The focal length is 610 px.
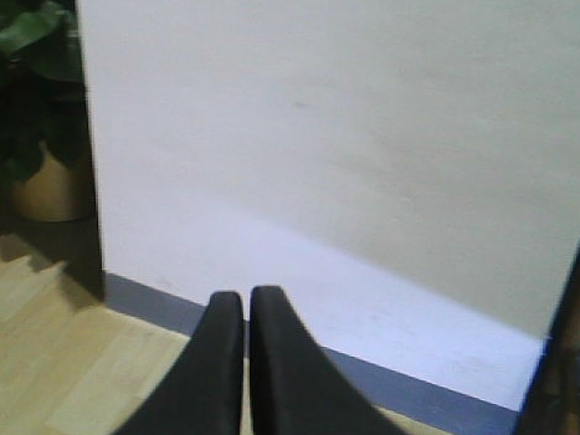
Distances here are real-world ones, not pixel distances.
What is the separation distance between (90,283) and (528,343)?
101.8cm

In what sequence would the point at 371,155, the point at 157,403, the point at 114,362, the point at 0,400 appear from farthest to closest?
the point at 114,362, the point at 0,400, the point at 371,155, the point at 157,403

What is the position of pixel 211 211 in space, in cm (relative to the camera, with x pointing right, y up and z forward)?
(-15.5, 1.1, 122.5)

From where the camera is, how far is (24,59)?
123.4 cm

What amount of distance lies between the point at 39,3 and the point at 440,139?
2.850ft

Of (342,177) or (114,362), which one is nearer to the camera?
(342,177)

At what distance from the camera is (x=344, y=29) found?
943 mm

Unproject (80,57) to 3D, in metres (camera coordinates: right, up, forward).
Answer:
(-0.440, 0.335, 1.256)

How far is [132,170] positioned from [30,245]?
0.608 m

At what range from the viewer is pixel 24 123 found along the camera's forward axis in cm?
146.9

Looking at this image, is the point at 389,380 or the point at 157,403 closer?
the point at 157,403

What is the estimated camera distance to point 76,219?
1761 millimetres

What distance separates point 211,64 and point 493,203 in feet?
1.699

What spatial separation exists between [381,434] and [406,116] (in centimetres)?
94.1

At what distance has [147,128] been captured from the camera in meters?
1.176

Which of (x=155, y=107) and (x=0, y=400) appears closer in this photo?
(x=155, y=107)

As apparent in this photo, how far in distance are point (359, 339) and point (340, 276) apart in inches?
5.87

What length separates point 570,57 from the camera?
2.825 feet

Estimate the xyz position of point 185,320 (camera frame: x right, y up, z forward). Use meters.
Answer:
(-0.239, -0.235, 1.419)

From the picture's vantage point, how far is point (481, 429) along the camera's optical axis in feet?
4.155

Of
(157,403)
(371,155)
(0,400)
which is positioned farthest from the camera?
(0,400)

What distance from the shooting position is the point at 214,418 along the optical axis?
0.076 meters

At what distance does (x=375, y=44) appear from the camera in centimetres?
94.0
